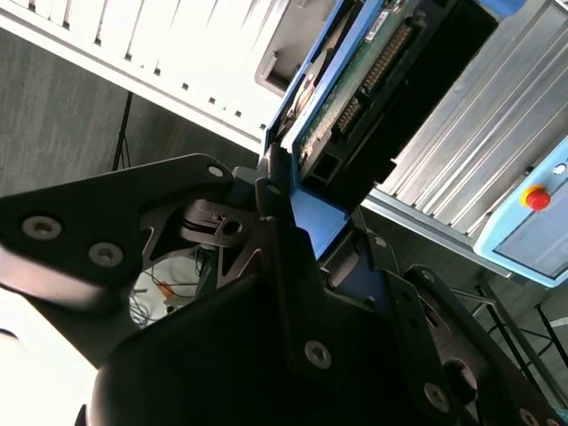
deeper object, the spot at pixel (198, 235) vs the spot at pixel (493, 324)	The spot at pixel (493, 324).
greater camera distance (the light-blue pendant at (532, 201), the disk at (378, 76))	The light-blue pendant.
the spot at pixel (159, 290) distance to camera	1579 millimeters.
